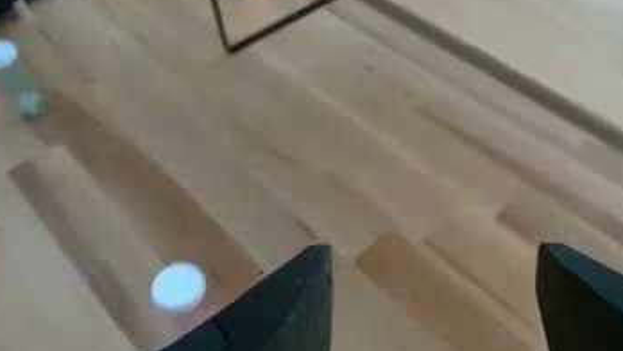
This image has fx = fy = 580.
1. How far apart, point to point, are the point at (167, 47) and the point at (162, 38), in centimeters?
1.8
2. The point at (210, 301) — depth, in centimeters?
38.0
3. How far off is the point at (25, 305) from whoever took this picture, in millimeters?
396
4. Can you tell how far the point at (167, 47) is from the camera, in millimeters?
568
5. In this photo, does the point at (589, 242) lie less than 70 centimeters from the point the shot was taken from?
yes
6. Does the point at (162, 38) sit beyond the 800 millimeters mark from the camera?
no
